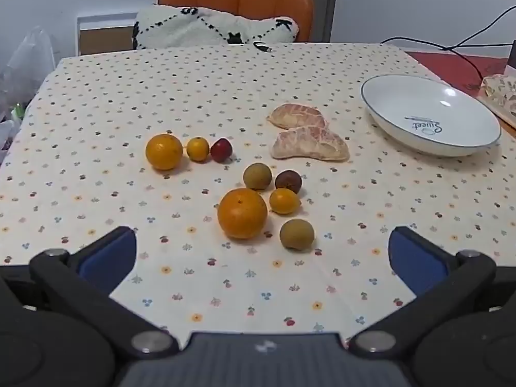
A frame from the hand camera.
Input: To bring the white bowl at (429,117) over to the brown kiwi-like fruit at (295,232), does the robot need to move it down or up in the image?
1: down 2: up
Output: 1
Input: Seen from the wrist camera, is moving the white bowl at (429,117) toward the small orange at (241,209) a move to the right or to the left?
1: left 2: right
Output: 1
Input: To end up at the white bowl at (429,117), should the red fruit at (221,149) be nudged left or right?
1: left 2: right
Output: 2
